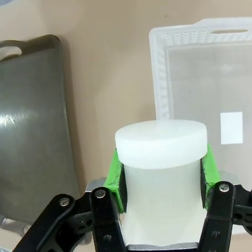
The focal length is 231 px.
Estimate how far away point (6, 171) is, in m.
0.408
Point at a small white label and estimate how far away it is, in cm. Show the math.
Location: (231, 127)
Edges: (231, 112), (231, 143)
Size in the image = 143 - 112 = 31 px
Physical size ~ 5.1 cm
Distance from the camera = focal length * physical size / size in the image = 231 * 5.1 / 31 = 38.0 cm
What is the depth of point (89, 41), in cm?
37.0
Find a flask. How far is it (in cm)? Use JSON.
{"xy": [159, 147], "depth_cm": 11.7}
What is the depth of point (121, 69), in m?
0.368
